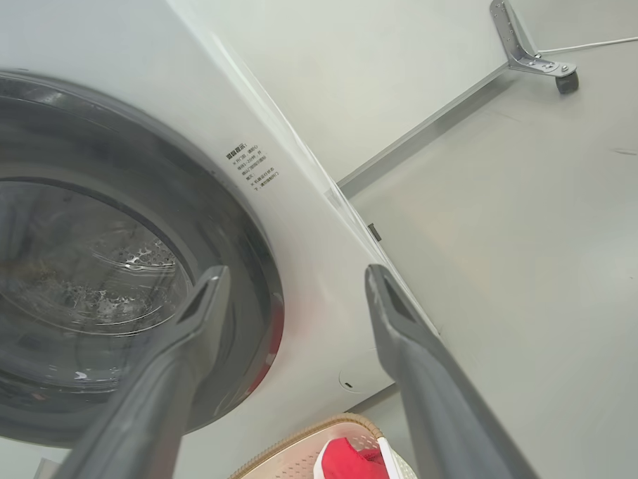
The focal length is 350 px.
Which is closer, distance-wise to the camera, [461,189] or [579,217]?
[579,217]

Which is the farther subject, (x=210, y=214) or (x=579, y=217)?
(x=579, y=217)

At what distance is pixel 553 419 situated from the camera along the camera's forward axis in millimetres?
430

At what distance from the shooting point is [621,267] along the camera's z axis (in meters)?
0.510

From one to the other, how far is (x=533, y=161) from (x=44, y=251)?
0.905m

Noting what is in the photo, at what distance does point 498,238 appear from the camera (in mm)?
695

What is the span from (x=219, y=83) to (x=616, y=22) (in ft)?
3.742

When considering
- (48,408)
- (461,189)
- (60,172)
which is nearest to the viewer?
(60,172)

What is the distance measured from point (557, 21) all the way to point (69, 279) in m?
1.466

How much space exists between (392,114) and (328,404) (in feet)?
2.519

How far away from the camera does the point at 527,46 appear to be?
953 mm

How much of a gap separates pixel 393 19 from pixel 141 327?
34.43 inches

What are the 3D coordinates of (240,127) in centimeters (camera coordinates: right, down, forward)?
(-7.6, -10.8, 34.2)

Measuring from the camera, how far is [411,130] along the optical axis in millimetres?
1013

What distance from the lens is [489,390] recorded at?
1.654 feet

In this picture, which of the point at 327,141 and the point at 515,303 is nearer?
the point at 515,303

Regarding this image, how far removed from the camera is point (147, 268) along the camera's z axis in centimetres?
43.7

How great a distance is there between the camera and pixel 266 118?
13.60 inches

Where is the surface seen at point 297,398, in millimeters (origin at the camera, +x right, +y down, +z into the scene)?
(-36, 260, 548)

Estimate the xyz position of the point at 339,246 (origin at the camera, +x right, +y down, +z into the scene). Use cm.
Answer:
(2.5, 0.9, 42.6)

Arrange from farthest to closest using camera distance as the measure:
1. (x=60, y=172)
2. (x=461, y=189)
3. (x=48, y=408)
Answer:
1. (x=461, y=189)
2. (x=48, y=408)
3. (x=60, y=172)

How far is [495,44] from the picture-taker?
3.077 feet

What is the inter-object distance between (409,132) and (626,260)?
63.7 cm
